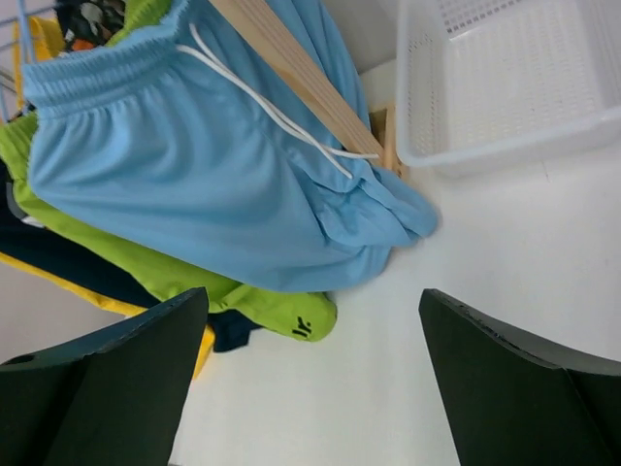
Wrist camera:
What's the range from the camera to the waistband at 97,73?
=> ~12.5 inches
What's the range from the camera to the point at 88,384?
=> ~3.0 inches
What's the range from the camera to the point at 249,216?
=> ~16.5 inches
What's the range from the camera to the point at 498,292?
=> ~16.5 inches
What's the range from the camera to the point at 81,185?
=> ~13.0 inches
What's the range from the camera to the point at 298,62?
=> ~14.5 inches
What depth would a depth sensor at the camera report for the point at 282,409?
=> ~21.0 inches
